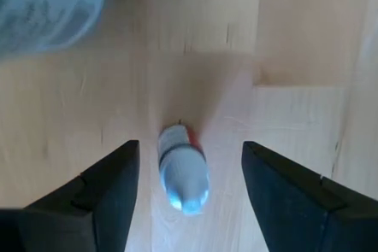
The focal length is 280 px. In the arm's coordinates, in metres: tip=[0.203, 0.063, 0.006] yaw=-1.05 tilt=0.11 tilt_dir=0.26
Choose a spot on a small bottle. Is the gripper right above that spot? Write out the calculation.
Small bottle: at (182, 168)
Going straight down, the gripper lands at: (195, 153)
Offset right in the image ~ -0.005 m
Offset up in the image ~ -0.001 m
Image right, in the arm's axes = (cos(yaw), sin(yaw)) = (cos(-1.05), sin(-1.05)) = (0.498, -0.867)
Image up, in the arm's axes = (-sin(yaw), cos(yaw)) = (0.867, 0.498)
Move = offset right * image right + offset up * image up = -0.005 * (0.498, -0.867) + (-0.001) * (0.867, 0.498) = (-0.003, 0.004) m
Goal = tip + move = (0.203, 0.063) + (-0.003, 0.004) = (0.200, 0.067) m
Length of the move = sqrt((-0.003)**2 + 0.004**2) = 0.005 m
Lined up (within 0.02 m)? 0.005 < 0.02, so yes
